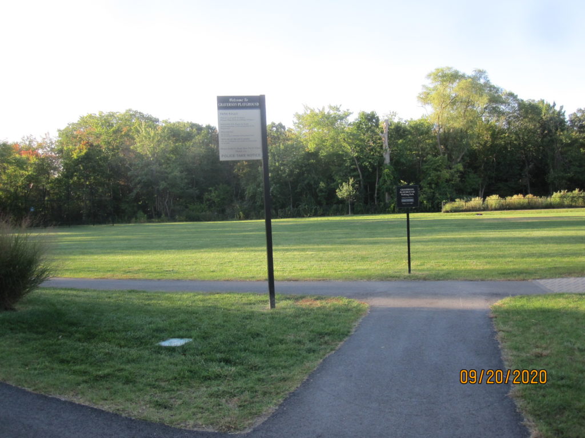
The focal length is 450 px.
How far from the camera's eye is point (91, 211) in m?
58.8

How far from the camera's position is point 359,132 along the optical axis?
63031 millimetres

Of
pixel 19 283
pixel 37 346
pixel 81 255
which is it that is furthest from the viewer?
pixel 81 255

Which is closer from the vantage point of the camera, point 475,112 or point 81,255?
point 81,255

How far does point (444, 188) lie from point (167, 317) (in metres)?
56.4

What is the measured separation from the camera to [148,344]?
6.05m

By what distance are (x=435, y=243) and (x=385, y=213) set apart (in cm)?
3953

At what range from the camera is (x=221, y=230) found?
3503 centimetres

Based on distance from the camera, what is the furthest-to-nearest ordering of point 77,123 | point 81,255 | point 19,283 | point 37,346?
point 77,123 > point 81,255 > point 19,283 > point 37,346

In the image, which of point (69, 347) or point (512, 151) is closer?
point (69, 347)

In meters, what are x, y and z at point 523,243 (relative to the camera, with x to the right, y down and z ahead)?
(8.56, 0.92, 16.73)

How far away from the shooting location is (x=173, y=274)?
12828mm

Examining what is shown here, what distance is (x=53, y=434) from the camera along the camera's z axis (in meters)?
3.62

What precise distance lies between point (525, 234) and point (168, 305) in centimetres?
1778

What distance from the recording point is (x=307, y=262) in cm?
1441

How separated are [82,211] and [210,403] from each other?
61120 millimetres

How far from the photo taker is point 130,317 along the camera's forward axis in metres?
7.29

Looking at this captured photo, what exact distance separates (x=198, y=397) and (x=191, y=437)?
0.80 meters

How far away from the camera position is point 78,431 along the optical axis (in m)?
3.68

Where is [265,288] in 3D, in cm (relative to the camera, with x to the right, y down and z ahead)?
(-62, 160, 1030)

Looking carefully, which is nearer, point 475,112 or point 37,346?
point 37,346

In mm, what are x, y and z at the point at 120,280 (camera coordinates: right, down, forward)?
(-4568, 1650, 11992)

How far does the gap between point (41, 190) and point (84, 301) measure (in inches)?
2158
